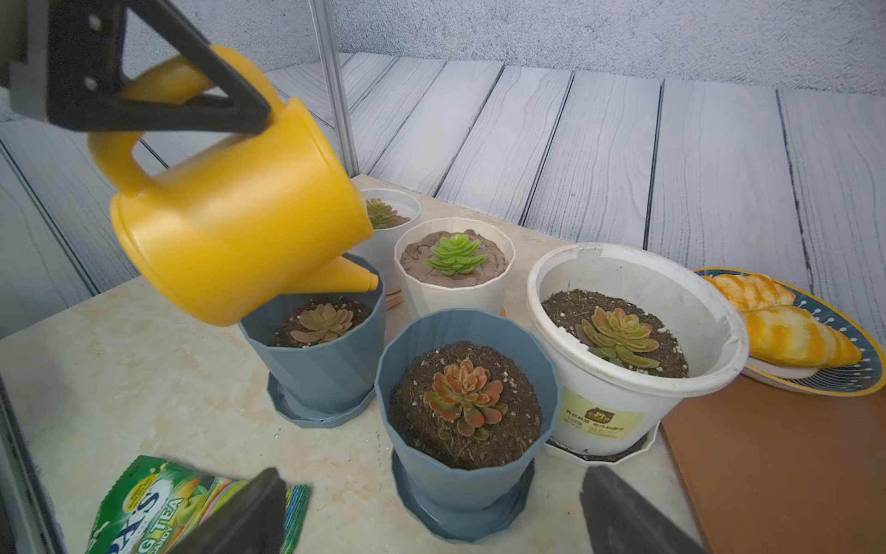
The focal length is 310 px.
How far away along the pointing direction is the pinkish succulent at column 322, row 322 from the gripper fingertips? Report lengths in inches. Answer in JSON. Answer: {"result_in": 8.4}
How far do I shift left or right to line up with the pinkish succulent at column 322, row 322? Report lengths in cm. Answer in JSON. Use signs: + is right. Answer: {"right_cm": -12.1}
